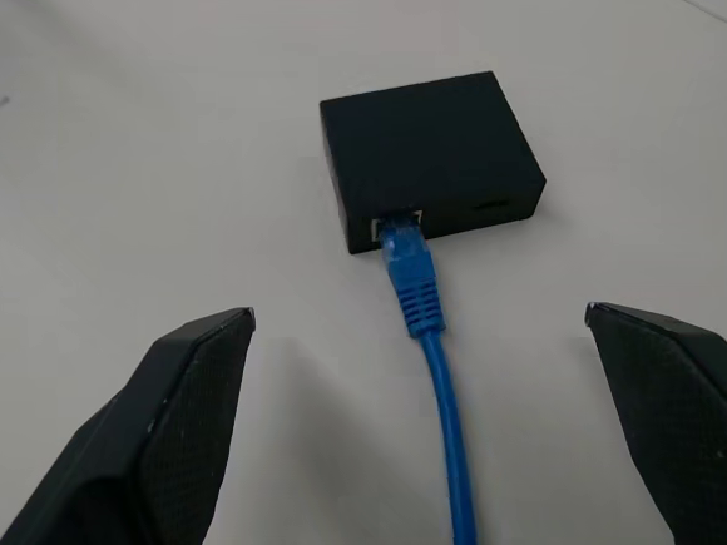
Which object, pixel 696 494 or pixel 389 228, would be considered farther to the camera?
pixel 389 228

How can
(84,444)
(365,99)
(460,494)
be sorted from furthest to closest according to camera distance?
(365,99)
(460,494)
(84,444)

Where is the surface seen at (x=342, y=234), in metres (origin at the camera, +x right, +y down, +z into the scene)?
(-0.006, -0.010, 0.137)

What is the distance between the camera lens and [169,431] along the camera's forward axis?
0.203 ft

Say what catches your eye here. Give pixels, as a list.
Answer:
- blue cable (431, 351)

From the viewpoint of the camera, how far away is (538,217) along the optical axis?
13.7 cm

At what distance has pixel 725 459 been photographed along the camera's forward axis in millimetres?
61

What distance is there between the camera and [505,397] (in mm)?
110

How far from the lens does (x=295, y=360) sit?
0.118 metres

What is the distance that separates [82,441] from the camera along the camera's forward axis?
60mm

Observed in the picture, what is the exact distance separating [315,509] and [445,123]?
0.325 feet

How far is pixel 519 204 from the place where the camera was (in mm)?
129

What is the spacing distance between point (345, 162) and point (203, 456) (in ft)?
0.264

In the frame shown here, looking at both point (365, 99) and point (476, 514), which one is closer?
point (476, 514)

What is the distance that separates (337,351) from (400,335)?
0.62 inches

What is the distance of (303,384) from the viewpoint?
0.376 ft

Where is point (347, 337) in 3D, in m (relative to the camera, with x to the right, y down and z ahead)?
(-0.004, 0.016, 0.121)
